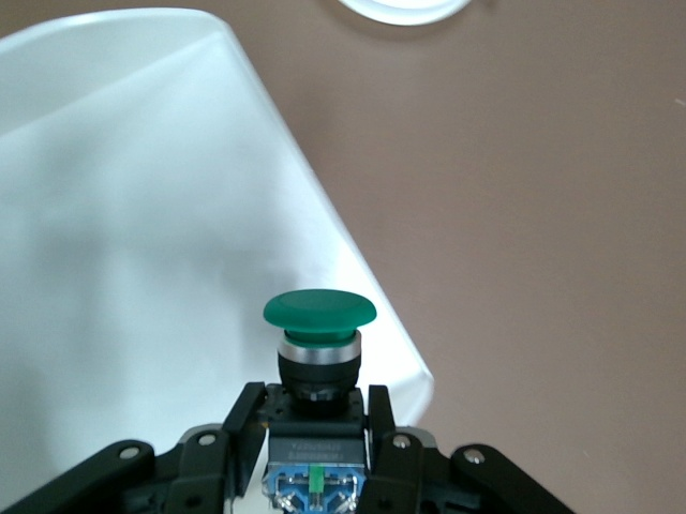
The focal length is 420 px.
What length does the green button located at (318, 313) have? About 1.5 in.
